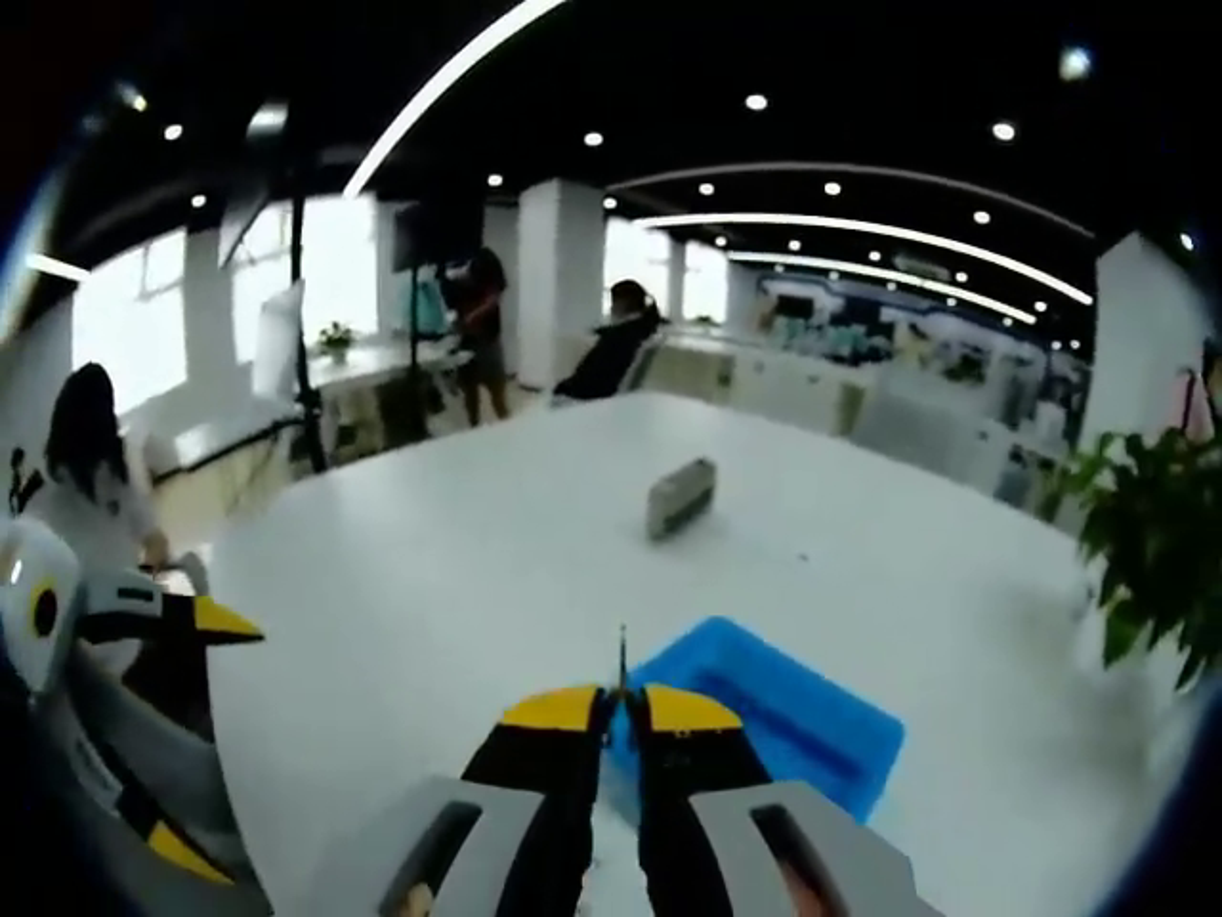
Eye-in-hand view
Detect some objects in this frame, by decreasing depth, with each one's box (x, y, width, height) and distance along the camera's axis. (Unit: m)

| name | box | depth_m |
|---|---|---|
| small potted plant | [319, 321, 36, 42] | 2.280 |
| white office desk | [309, 338, 161, 57] | 2.042 |
| black tripod stand | [290, 178, 38, 296] | 0.641 |
| blue plastic tray | [609, 617, 296, 206] | 0.232 |

